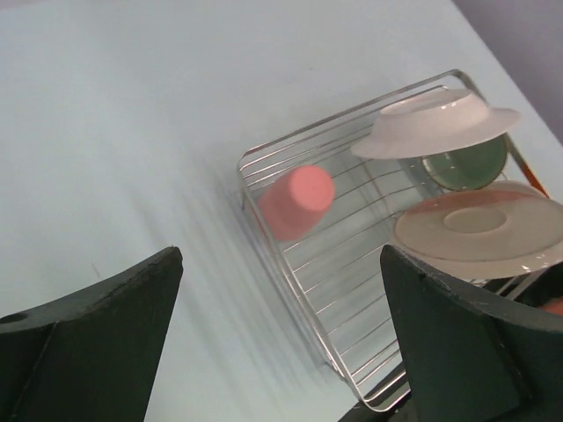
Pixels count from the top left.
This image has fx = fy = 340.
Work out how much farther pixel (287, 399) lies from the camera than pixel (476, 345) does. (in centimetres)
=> 34.2
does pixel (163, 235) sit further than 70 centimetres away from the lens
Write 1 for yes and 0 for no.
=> 0
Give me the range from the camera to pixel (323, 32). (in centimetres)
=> 60.5
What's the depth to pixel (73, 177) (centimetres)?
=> 42.1
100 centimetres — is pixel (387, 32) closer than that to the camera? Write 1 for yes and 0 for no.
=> 1
